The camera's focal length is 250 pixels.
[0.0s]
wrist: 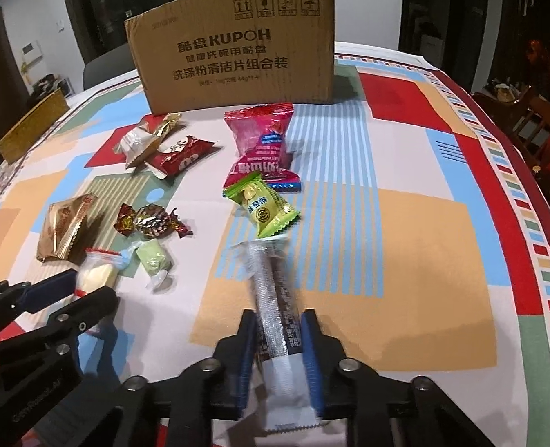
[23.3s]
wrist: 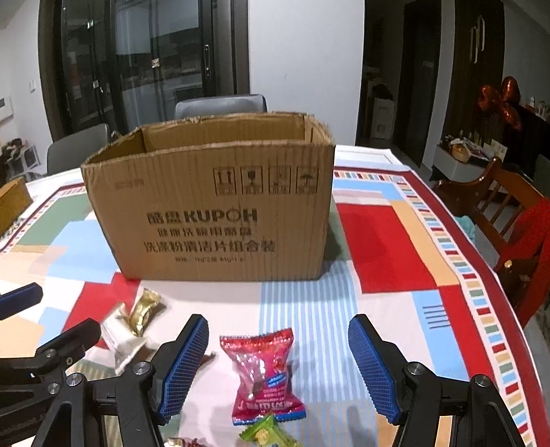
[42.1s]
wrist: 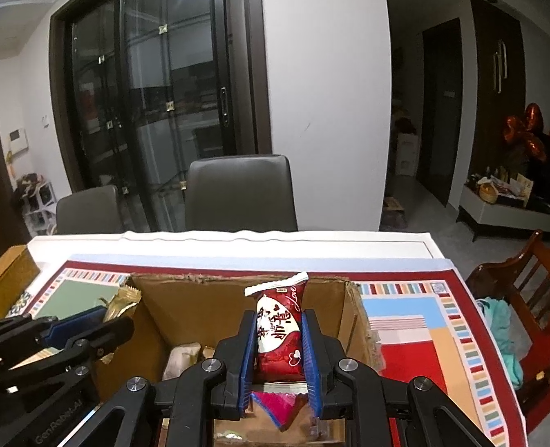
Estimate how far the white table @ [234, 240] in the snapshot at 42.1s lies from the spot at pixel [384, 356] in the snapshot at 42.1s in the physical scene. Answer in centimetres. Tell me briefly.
They're about 40.1 centimeters apart.
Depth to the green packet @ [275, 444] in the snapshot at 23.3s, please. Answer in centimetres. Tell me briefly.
12.6 centimeters, roughly.
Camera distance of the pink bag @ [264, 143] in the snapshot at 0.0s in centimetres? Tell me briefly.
The depth is 17.6 centimeters.
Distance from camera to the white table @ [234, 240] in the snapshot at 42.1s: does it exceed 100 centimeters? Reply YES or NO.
NO
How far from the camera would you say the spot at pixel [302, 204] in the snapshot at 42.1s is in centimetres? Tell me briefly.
I'd estimate 136.4 centimeters.
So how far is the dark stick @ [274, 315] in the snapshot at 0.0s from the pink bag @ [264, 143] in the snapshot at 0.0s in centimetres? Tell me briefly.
I'd say 12.0 centimeters.
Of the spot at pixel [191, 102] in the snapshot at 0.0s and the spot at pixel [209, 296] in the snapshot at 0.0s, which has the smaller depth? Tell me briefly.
The spot at pixel [209, 296] in the snapshot at 0.0s is nearer.
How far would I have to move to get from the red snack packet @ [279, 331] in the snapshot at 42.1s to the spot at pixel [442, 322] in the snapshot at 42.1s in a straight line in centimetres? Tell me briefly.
Just about 35.6 centimeters.
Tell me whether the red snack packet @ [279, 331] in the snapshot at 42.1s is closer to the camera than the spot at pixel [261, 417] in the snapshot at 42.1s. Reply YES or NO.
YES
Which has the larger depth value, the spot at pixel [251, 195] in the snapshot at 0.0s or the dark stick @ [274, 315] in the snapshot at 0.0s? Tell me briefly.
Looks like the spot at pixel [251, 195] in the snapshot at 0.0s.
